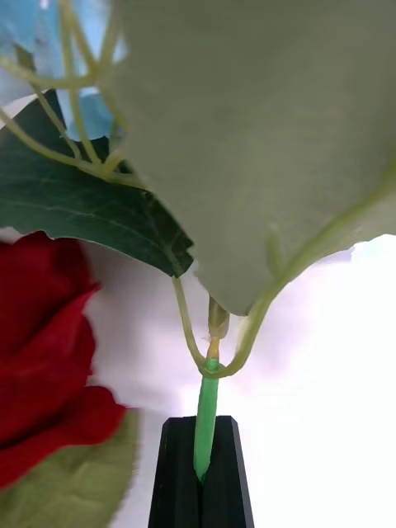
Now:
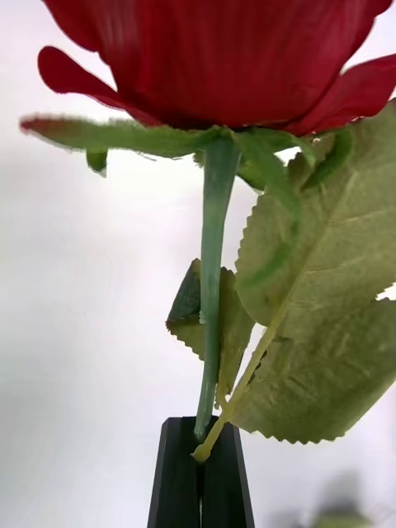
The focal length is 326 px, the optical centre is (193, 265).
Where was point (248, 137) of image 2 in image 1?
out of view
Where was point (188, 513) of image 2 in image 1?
moved
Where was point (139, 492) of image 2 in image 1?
out of view
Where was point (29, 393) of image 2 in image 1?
out of view
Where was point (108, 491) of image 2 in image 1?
out of view
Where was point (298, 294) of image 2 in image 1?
moved
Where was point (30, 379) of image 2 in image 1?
out of view
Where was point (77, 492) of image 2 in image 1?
out of view
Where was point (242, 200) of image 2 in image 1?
out of view
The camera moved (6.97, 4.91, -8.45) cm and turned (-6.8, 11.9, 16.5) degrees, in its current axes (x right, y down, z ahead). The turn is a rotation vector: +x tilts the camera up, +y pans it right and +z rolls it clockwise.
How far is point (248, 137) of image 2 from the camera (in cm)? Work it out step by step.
Match in image 1: out of view, so can't triangulate
Depth ≈ 7.1 cm
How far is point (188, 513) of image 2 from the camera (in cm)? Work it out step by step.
Match in image 1: it moved, so can't triangulate
Depth ≈ 7.5 cm
